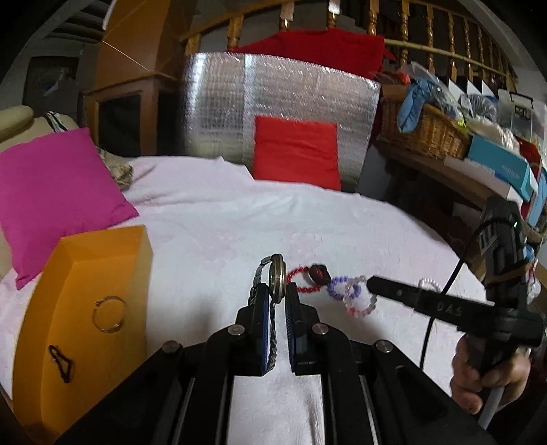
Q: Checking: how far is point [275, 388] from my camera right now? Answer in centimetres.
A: 18.8 cm
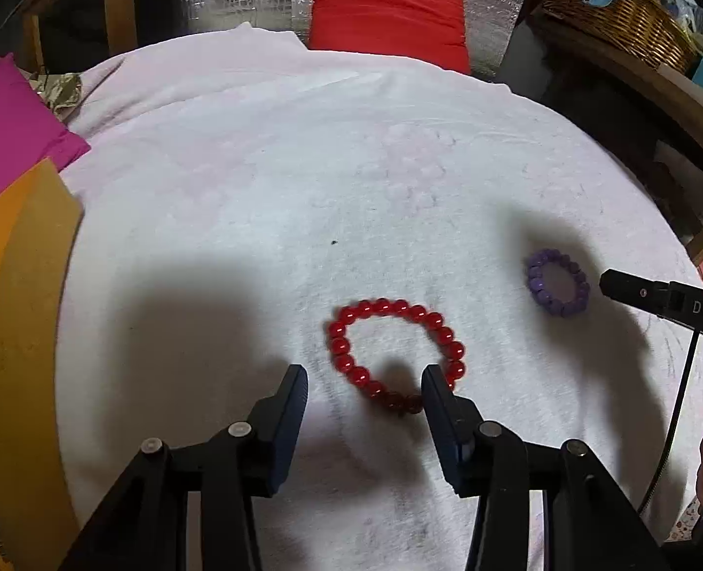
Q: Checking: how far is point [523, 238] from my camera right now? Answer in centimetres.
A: 19.7 cm
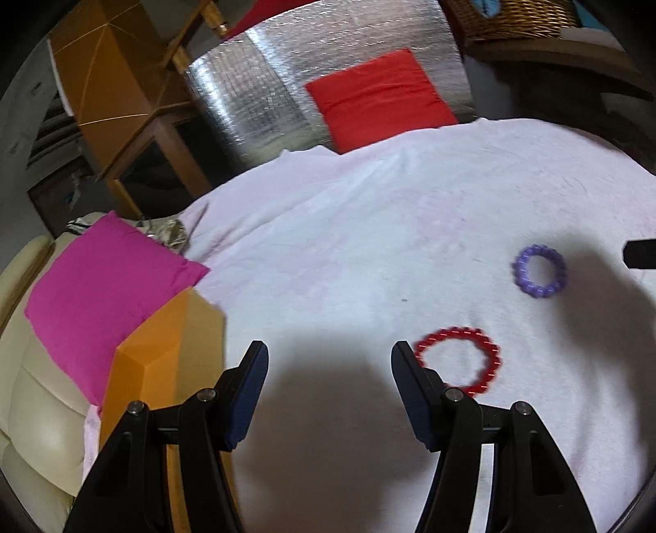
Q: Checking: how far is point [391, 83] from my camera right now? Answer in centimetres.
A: 60.8 cm
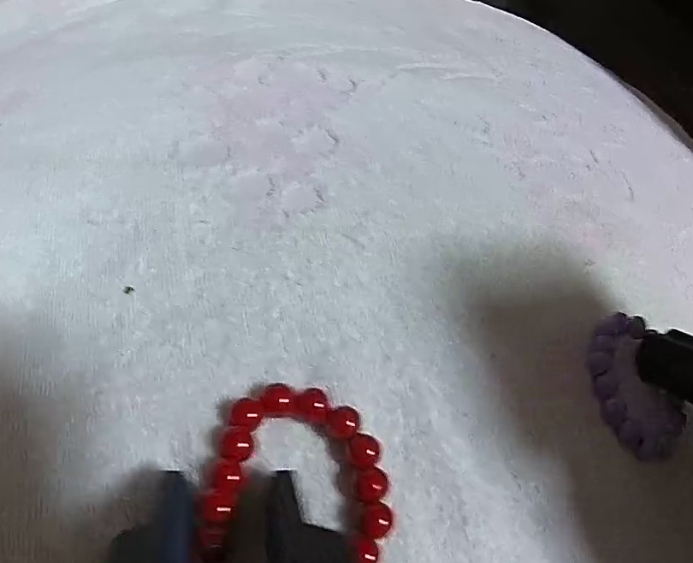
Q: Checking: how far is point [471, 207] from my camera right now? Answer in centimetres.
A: 22.8 cm
